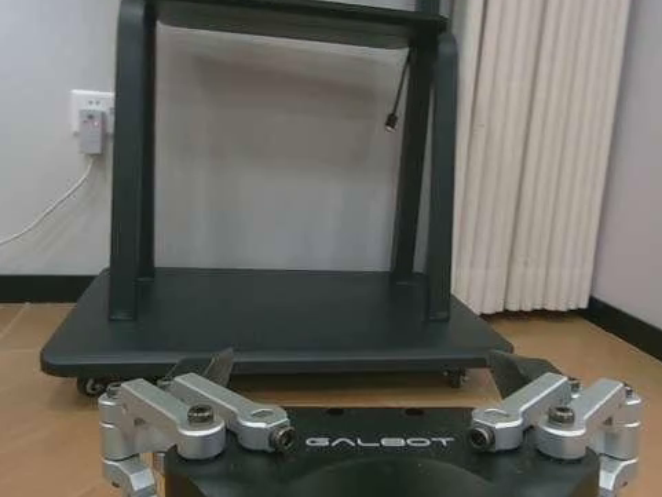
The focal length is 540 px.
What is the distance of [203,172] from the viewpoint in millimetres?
1120

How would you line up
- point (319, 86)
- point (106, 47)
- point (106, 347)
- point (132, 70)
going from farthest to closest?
point (319, 86) → point (106, 47) → point (132, 70) → point (106, 347)

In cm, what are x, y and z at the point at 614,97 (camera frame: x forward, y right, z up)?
(112.2, 60.1, 32.1)

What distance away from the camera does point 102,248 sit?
111.0 cm

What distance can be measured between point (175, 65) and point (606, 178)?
0.954 m

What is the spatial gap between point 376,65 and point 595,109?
0.471 m

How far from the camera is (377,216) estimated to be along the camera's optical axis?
123.1cm

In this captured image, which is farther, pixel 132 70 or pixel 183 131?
pixel 183 131

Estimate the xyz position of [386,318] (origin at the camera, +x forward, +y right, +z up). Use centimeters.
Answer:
(92.3, 9.4, -12.0)

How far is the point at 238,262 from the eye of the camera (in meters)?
1.179

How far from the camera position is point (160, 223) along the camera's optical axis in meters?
1.124

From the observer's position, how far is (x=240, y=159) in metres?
1.130

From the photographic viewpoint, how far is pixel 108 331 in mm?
791

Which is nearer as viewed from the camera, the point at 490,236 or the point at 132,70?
the point at 132,70

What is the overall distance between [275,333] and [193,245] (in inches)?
15.83

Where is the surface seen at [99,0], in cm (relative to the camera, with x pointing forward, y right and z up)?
(99.8, -43.5, 46.7)

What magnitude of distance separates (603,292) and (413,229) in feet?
1.584

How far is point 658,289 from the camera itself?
1069 millimetres

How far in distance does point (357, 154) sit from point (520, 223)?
383 mm

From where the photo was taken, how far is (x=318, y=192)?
1185 millimetres

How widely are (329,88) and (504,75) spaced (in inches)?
14.03

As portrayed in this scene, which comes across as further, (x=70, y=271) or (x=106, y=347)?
(x=70, y=271)

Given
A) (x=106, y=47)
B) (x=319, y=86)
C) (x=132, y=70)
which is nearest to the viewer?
(x=132, y=70)
